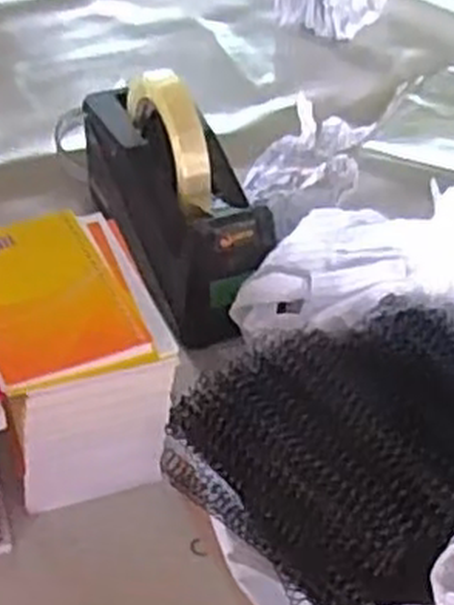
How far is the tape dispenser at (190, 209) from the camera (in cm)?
62.9
